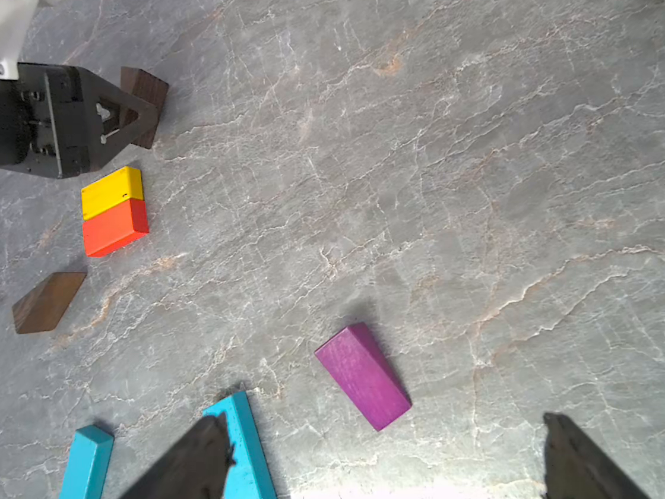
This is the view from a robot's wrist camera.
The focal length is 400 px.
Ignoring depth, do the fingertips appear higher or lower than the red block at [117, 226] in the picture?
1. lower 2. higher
1. lower
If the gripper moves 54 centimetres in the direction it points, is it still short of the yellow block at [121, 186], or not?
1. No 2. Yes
1. No
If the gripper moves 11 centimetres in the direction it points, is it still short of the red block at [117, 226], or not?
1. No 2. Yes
2. Yes
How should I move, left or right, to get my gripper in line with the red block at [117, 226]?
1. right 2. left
2. left
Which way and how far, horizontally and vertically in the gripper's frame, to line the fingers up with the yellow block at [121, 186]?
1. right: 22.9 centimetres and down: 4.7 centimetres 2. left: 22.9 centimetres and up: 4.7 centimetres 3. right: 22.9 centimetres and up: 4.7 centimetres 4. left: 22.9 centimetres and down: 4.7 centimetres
4. left: 22.9 centimetres and down: 4.7 centimetres
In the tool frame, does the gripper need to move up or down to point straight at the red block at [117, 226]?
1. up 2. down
2. down
